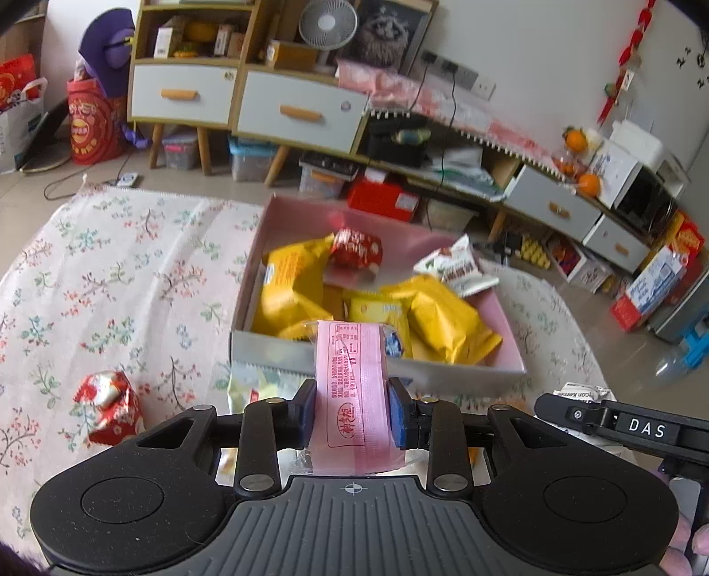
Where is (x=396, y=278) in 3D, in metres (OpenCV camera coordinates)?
(0.048, -0.033, 0.384)

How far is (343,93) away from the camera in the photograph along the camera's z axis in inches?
32.22

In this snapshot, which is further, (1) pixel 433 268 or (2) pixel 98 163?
(2) pixel 98 163

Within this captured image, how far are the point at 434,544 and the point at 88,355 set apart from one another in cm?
28.4

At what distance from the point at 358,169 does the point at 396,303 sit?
2.833 ft

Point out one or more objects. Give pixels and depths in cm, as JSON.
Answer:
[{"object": "pink box", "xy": [283, 354], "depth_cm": 22.9}, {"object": "fan", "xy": [328, 26], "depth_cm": 74.6}, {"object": "floral tablecloth", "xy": [111, 275], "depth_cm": 26.3}, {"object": "table stand white-drawer cabinets", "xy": [283, 110], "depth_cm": 84.2}, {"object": "red foil packet", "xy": [108, 406], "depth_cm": 16.6}, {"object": "pink snack packet", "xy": [354, 390], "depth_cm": 13.8}]

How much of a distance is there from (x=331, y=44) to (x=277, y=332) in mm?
1001

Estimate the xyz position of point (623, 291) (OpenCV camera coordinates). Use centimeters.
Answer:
(141.7, -8.2, 132.4)

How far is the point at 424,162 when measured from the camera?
39.66 inches

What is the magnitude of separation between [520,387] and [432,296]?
0.485ft

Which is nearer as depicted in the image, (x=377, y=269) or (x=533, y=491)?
(x=533, y=491)

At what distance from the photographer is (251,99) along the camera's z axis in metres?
0.811

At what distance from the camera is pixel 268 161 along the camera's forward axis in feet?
3.358

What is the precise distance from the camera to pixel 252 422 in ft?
0.282

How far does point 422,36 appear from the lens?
866mm

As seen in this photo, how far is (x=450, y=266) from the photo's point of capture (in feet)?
1.133

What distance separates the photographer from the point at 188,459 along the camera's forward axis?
6.2 centimetres

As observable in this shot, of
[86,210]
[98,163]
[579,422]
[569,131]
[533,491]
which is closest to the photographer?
[533,491]
